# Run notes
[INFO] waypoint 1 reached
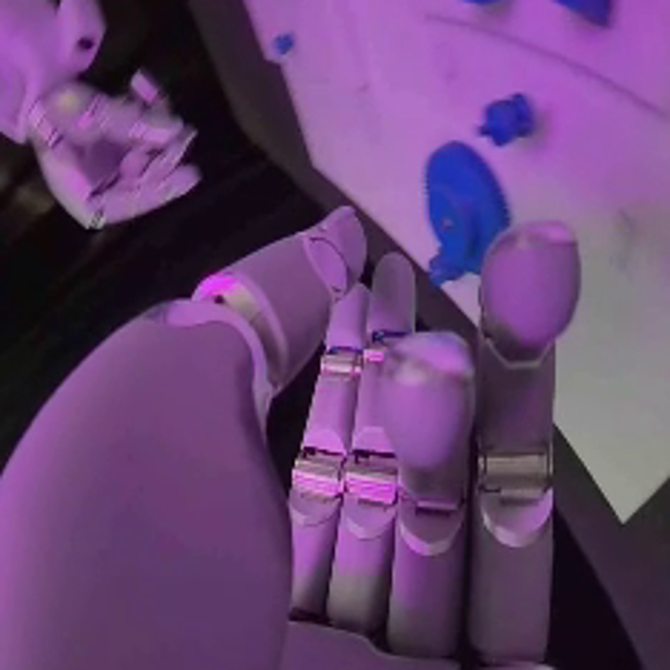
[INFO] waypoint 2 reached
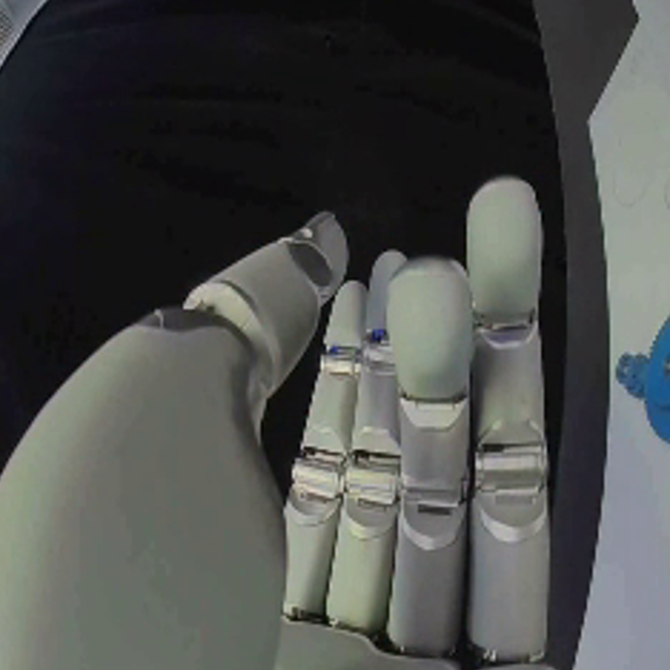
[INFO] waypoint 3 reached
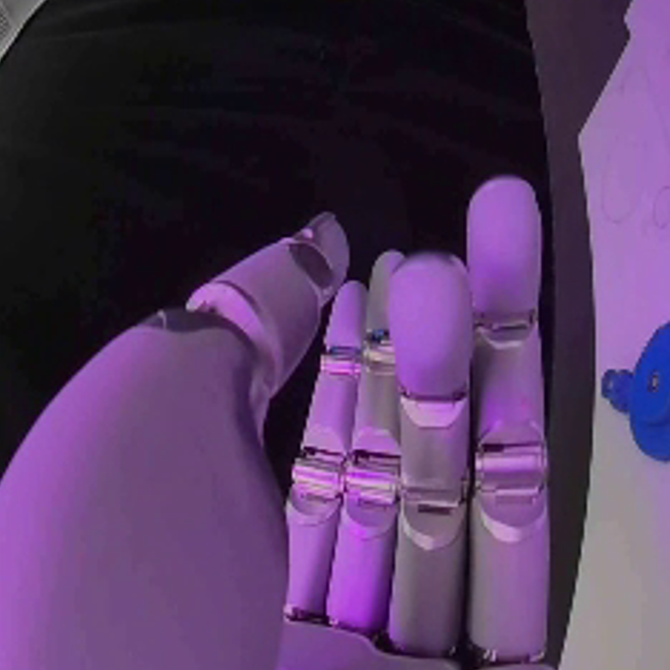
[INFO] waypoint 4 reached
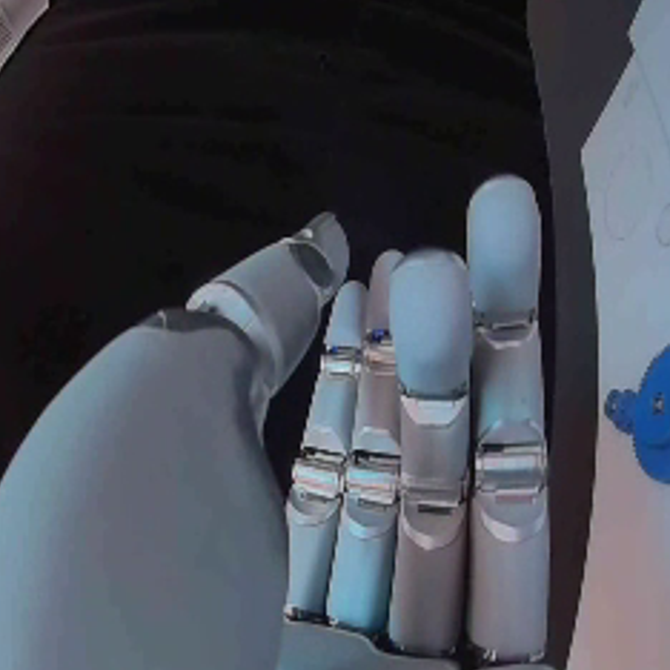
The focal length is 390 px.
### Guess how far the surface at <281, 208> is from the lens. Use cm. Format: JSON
{"value_cm": 74.1}

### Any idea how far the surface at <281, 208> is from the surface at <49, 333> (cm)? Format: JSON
{"value_cm": 52.3}

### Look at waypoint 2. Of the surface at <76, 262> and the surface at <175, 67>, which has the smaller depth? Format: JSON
{"value": "surface at <76, 262>"}

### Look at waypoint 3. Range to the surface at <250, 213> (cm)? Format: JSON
{"value_cm": 72.8}

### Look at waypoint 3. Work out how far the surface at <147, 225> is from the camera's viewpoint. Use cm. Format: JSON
{"value_cm": 72.7}

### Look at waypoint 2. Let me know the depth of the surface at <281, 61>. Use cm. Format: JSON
{"value_cm": 87.5}

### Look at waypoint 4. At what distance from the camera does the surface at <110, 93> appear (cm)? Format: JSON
{"value_cm": 93.2}

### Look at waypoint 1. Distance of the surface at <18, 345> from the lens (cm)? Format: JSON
{"value_cm": 121.3}

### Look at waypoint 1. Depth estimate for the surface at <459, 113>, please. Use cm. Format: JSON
{"value_cm": 18.1}

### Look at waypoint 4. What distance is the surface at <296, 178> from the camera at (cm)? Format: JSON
{"value_cm": 76.9}

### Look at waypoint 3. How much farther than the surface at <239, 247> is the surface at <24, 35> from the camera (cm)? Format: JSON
{"value_cm": 48.0}

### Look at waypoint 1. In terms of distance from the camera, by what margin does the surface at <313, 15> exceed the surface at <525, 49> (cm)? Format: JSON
{"value_cm": 11.0}

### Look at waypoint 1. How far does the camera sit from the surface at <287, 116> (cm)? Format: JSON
{"value_cm": 41.5}

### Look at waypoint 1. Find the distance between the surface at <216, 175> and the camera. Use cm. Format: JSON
{"value_cm": 121.8}

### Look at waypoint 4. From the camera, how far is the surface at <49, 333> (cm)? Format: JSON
{"value_cm": 65.4}

